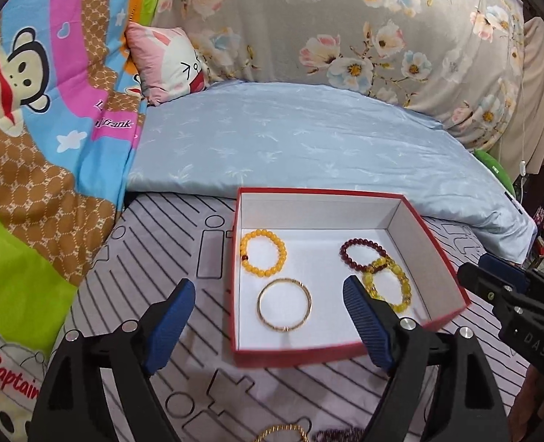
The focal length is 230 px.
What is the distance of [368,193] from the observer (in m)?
0.28

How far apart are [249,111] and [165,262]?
498 mm

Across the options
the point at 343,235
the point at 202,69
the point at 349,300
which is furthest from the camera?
the point at 202,69

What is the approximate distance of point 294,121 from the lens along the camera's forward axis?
552mm

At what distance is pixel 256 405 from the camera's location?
142mm

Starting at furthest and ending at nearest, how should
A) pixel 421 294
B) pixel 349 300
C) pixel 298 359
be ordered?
pixel 421 294
pixel 298 359
pixel 349 300

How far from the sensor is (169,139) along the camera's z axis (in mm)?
408

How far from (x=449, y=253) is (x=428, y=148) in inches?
19.06

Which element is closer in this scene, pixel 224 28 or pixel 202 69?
pixel 224 28

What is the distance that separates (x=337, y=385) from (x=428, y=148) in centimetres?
75.5

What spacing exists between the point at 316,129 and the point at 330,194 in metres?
0.32

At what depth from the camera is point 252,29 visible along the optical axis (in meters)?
0.70

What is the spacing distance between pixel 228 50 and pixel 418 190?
0.94 meters

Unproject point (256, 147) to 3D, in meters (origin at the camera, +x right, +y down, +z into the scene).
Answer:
(-0.028, -0.137, 0.405)

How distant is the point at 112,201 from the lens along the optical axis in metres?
0.28

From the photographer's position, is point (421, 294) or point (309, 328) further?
point (421, 294)

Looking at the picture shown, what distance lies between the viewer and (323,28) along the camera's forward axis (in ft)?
2.23

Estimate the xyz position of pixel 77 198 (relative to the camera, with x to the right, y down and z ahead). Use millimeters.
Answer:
(-312, -35, 262)

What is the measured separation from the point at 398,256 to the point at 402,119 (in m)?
0.84

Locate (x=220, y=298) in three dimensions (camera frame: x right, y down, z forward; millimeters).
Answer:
(-53, 80, 219)

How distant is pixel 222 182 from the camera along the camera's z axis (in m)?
0.32

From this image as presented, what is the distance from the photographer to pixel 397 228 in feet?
0.97

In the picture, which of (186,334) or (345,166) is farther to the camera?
(345,166)
